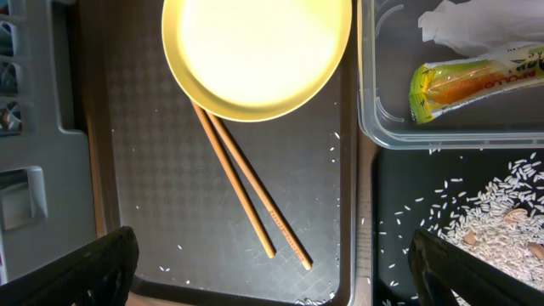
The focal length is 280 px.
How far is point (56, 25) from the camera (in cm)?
30.7
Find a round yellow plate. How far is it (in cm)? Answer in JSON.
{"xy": [253, 50], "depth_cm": 27.7}
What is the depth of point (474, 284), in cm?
6.2
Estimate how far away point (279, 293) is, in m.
0.304
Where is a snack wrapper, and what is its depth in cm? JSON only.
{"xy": [452, 83], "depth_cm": 21.8}
